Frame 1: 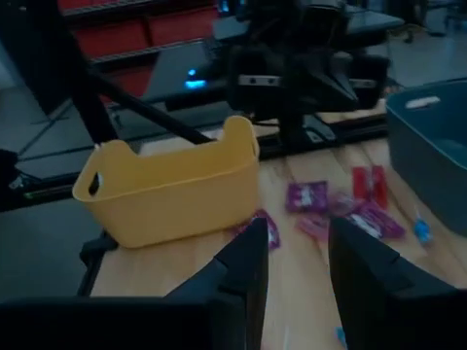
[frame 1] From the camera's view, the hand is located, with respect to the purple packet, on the left.
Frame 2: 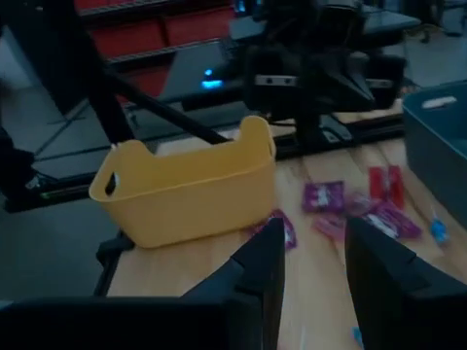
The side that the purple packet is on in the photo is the right.
